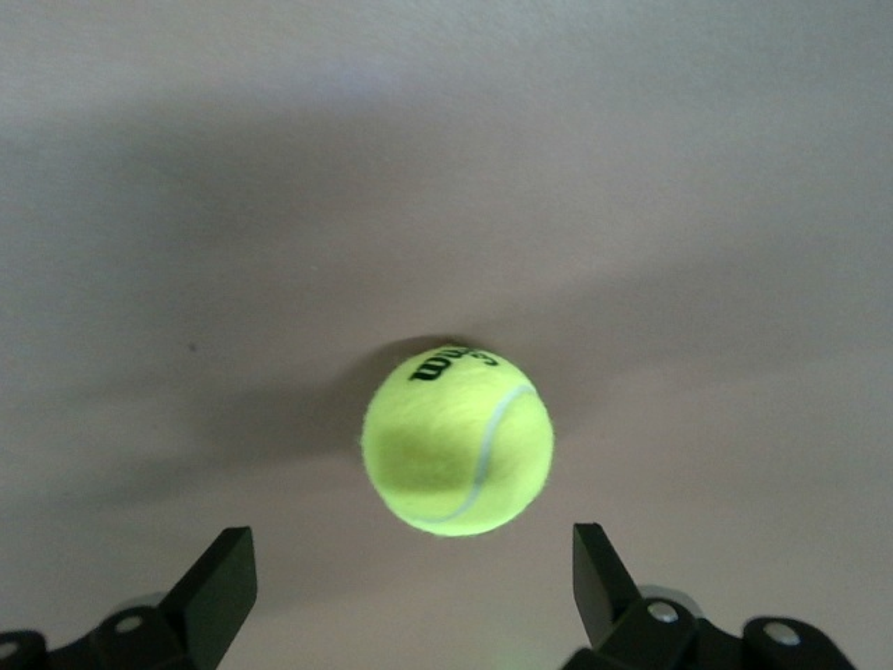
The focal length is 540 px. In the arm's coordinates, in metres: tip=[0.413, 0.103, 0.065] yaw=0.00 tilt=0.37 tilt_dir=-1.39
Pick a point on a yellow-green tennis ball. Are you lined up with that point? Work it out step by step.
Yellow-green tennis ball: pixel (456, 440)
Going straight down, the gripper lands at: (413, 496)
Offset right in the image: about 0.014 m
Offset up in the image: about 0.019 m
Image right, in the arm's axes = (cos(yaw), sin(yaw)) = (cos(0.00), sin(0.00)) = (1.000, 0.000)
Image up, in the arm's axes = (-sin(yaw), cos(yaw)) = (0.000, 1.000)
Move = offset right * image right + offset up * image up = 0.014 * (1.000, 0.000) + 0.019 * (0.000, 1.000) = (0.014, 0.019) m
Goal = tip + move = (0.413, 0.103) + (0.014, 0.019) = (0.427, 0.122) m
Distance to move = sqrt(0.014^2 + 0.019^2) = 0.024 m
Lined up (within 0.02 m)? 0.024 >= 0.02, so no
